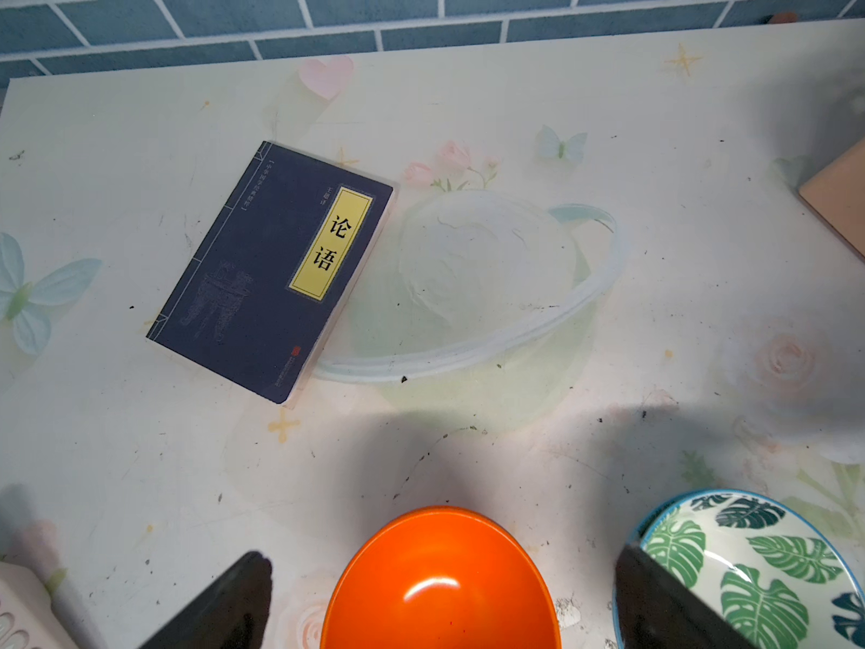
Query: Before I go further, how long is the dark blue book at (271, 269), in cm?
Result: around 18.1 cm
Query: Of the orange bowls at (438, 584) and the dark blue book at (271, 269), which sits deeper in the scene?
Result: The dark blue book.
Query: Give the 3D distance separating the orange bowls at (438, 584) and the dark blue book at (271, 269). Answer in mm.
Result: The distance is about 244 mm.
